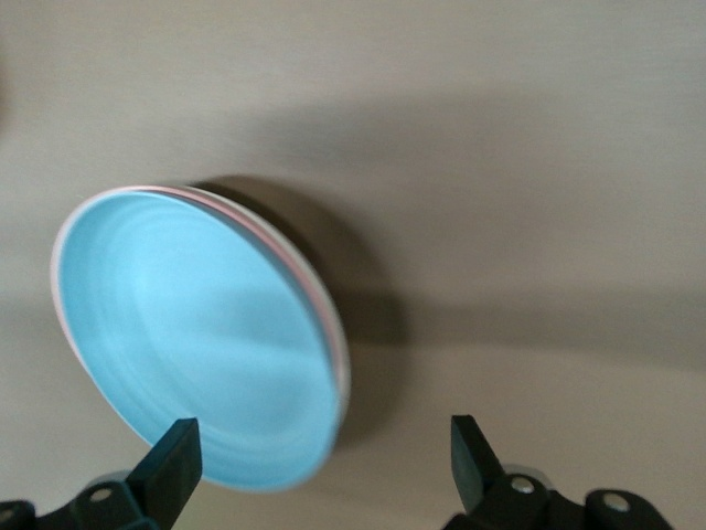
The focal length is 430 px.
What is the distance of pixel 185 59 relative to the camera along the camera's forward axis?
237 millimetres

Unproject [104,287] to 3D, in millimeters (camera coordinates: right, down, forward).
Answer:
(-163, 13, 274)

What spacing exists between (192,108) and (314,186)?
0.285ft

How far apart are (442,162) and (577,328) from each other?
0.106 meters

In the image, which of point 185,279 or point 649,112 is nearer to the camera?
point 649,112

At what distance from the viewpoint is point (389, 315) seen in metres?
0.247

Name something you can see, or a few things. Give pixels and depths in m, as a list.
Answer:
- beige plate [344, 377]: 0.231 m

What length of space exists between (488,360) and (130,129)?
0.258 m

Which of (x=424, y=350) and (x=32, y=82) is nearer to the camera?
(x=424, y=350)

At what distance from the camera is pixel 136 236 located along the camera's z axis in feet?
0.846

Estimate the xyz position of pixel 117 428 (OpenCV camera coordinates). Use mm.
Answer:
(-213, 145, 378)

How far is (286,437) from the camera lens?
267mm

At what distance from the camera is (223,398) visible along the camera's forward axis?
0.930 ft

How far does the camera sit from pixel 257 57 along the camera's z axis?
222 mm

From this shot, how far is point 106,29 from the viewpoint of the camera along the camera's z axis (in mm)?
249

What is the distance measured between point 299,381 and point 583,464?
6.57 inches

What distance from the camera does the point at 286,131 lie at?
23.1cm

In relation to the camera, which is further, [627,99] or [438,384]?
[438,384]
